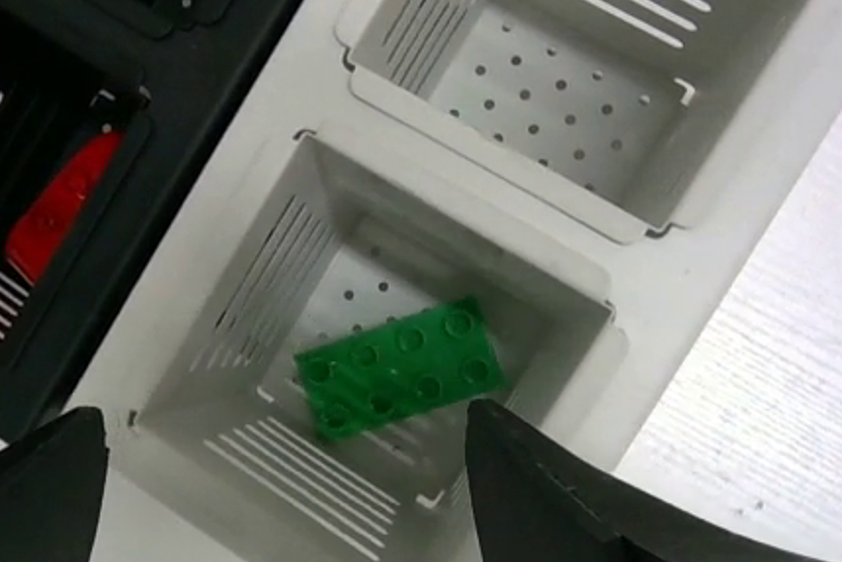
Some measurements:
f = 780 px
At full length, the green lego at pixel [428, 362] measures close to 2.5 inches.
